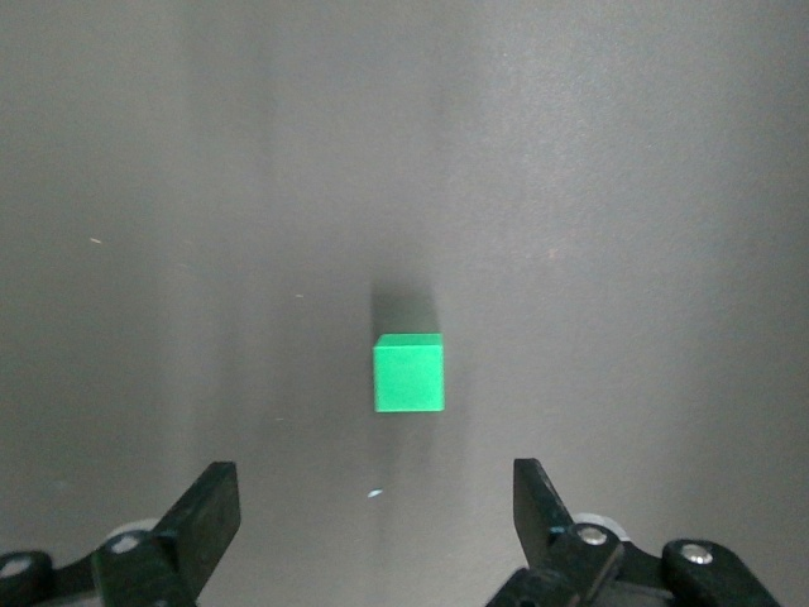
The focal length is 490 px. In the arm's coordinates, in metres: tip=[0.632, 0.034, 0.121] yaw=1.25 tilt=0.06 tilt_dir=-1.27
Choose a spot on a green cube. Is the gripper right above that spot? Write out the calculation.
Green cube: at (408, 359)
Spot straight below the gripper: (396, 408)
Gap right in the image: about 0.006 m
Gap up in the image: about 0.025 m
Image right, in the arm's axes = (cos(yaw), sin(yaw)) = (cos(1.25), sin(1.25)) = (0.315, 0.949)
Image up, in the arm's axes = (-sin(yaw), cos(yaw)) = (-0.949, 0.315)
Move = gap right * image right + gap up * image up = 0.006 * (0.315, 0.949) + 0.025 * (-0.949, 0.315) = (-0.022, 0.014) m
Goal = tip + move = (0.632, 0.034) + (-0.022, 0.014) = (0.610, 0.048) m
Distance to move = sqrt((-0.022)^2 + 0.014^2) = 0.026 m
Lined up (within 0.02 m)? 0.026 >= 0.02, so no
